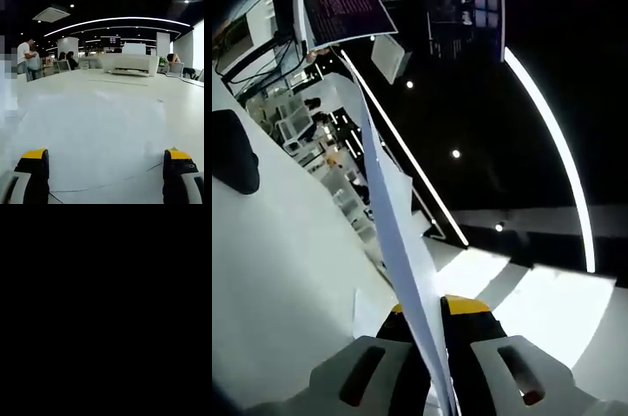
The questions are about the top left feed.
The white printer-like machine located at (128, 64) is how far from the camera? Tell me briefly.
The camera sees the white printer-like machine located at (128, 64) at a depth of 0.723 meters.
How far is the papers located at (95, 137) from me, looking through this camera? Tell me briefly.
The estimated depth of the papers located at (95, 137) from the camera is 0.143 meters.
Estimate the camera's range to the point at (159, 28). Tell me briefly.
From the lens, the point at (159, 28) is about 3.683 meters away.
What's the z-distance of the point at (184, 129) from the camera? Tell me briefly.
The depth of the point at (184, 129) is 0.142 meters.
